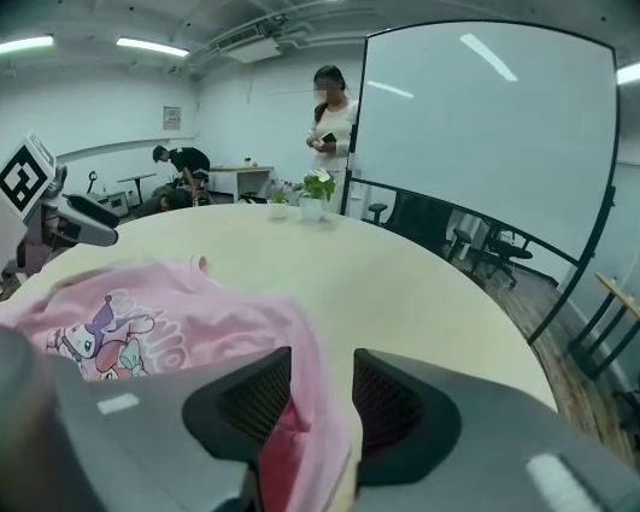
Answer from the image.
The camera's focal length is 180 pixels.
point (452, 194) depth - 65.3 centimetres
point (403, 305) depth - 24.0 centimetres
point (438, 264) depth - 36.7 centimetres
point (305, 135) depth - 272.8 centimetres
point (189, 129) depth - 342.4 centimetres
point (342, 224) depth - 52.9 centimetres
